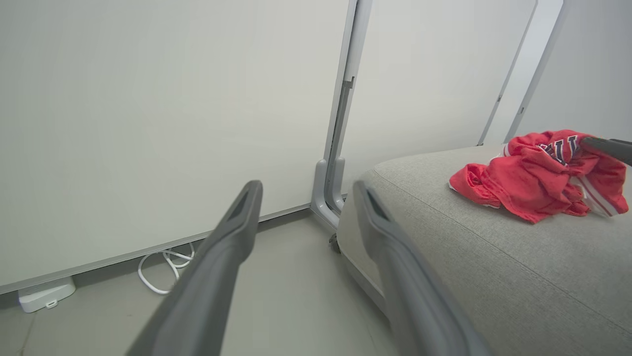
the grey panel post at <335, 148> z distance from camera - 80.2 cm
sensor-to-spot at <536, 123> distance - 111.6 cm
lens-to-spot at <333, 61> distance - 65.0 cm
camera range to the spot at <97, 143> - 43.5 cm
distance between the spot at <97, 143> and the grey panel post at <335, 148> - 59.9 cm
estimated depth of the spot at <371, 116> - 82.4 cm
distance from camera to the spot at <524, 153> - 37.6 cm
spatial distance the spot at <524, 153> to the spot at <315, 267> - 55.2 cm
